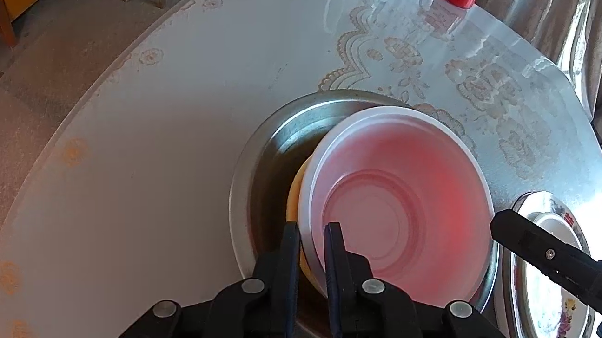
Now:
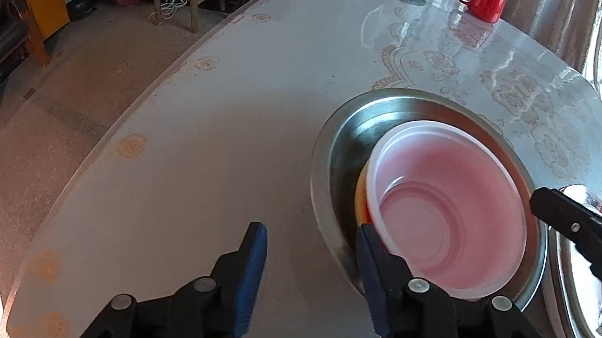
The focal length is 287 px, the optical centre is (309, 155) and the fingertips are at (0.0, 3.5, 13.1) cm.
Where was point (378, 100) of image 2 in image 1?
[316, 105]
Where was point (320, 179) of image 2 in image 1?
[239, 188]
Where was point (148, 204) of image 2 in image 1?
[89, 213]
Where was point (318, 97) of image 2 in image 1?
[264, 92]
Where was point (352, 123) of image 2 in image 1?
[283, 130]
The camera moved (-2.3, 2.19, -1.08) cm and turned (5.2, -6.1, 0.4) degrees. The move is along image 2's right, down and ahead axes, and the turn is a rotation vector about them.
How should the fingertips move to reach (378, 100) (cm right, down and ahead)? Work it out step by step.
Same point in image 1: (316, 105)
Lens distortion: small
Without the rotation = (316, 105) rotated by (-5.2, 6.1, -0.4) degrees = (346, 131)
Shift in x = 346 − 378 = -32 px
Pixels from centre = 346 − 309 = 37 px
Depth = (focal length × move right − pixels from centre × move ahead) ÷ shift = (287 × (-2.3) − 37 × (-1.08)) ÷ (-32) = (-660.1 − (-39.96)) ÷ (-32) = -620.14 ÷ (-32) = 19.4 cm
Right of the camera ≈ 4.8 cm
Down from the camera ≈ -3.8 cm
Offset = (right, down, depth) − fingertips = (4.8, -3.8, 19.4) − (0.0, 3.5, 13.1) = (4.8, -7.3, 6.3) cm
Would the fingertips close on that exact spot? no
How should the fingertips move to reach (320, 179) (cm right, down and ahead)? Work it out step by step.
Same point in image 1: (239, 188)
Lens distortion: small
Without the rotation = (239, 188) rotated by (-5.2, 6.1, -0.4) degrees = (270, 214)
Shift in x = 270 − 320 = -50 px
Pixels from centre = 270 − 309 = -39 px
Depth = (focal length × move right − pixels from centre × move ahead) ÷ shift = (287 × (-2.3) − (-39) × (-1.08)) ÷ (-50) = (-660.1 − 42.12) ÷ (-50) = -702.22 ÷ (-50) = 14.0 cm
Right of the camera = (x − centre x) × depth ÷ focal length = (320 − 309) × 14.0 ÷ 287 = 0.5 cm
Down from the camera = (y − centre y) × depth ÷ focal length = (179 − 155) × 14.0 ÷ 287 = 1.2 cm
Offset = (right, down, depth) − fingertips = (0.5, 1.2, 14.0) − (0.0, 3.5, 13.1) = (0.5, -2.3, 0.9) cm
Would the fingertips close on that exact spot? no
